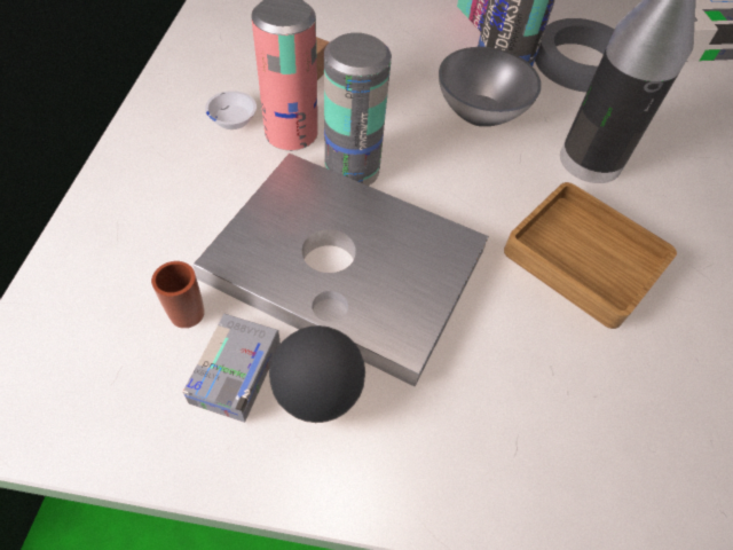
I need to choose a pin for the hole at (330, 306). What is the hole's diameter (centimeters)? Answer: About 2.8 centimeters
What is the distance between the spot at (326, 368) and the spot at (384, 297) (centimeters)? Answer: About 10.1 centimeters
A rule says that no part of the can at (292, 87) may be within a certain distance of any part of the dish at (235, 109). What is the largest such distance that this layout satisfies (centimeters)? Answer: About 1.3 centimeters
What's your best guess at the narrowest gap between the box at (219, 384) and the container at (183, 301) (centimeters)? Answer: About 2.1 centimeters
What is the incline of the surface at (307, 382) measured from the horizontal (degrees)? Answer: About 36°
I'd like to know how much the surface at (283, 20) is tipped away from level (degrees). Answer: About 0°
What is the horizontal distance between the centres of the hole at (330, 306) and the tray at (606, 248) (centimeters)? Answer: About 23.5 centimeters
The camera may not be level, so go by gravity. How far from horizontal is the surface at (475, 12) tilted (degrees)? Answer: About 90°
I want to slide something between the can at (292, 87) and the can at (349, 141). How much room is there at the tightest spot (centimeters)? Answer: About 2.5 centimeters
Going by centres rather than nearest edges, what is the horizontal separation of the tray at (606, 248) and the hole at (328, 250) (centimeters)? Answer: About 22.8 centimeters
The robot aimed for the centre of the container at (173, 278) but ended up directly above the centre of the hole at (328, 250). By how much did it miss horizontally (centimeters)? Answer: About 12.2 centimeters
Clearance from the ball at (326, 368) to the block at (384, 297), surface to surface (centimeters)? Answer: About 0.7 centimeters
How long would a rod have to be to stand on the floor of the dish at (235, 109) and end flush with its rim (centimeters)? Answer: About 1.1 centimeters
